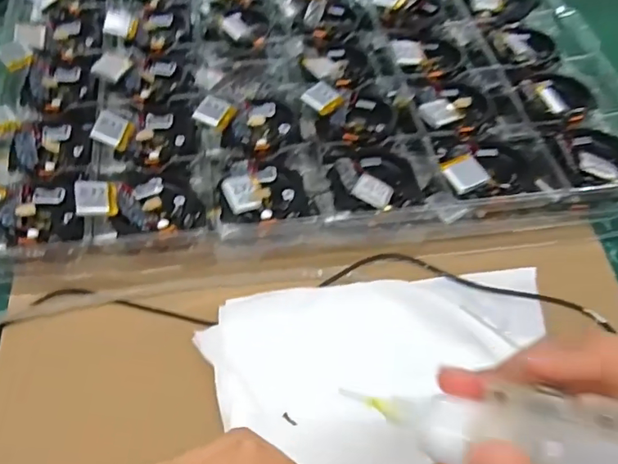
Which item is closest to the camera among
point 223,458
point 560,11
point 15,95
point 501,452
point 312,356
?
point 501,452

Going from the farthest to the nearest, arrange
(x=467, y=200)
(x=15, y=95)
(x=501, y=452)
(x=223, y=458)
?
(x=15, y=95), (x=467, y=200), (x=223, y=458), (x=501, y=452)

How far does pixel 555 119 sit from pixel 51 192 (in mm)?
327

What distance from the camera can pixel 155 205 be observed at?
11.43 inches

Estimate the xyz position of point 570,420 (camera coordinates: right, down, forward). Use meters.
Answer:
(0.076, 0.056, 0.154)

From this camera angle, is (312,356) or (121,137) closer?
(312,356)

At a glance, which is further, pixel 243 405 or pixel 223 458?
pixel 243 405

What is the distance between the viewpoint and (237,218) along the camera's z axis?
11.90 inches

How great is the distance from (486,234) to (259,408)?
7.27 inches

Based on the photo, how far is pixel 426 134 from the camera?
1.116ft

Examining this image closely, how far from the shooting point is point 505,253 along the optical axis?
33.9cm

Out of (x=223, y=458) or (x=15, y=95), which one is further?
(x=15, y=95)

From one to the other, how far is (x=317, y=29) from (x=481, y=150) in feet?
0.552

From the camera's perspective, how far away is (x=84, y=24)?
407 mm

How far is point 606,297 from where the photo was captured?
31.8cm

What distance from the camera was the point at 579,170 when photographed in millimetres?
330

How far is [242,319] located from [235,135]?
0.414 feet

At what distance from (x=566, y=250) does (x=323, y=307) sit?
0.162m

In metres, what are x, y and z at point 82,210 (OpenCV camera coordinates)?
(-0.130, -0.012, 0.280)

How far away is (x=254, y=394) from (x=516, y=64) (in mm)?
306

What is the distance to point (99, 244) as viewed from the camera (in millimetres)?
290

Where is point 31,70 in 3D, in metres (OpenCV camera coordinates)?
(-0.202, -0.116, 0.360)

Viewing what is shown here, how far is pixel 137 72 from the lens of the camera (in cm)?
37.1
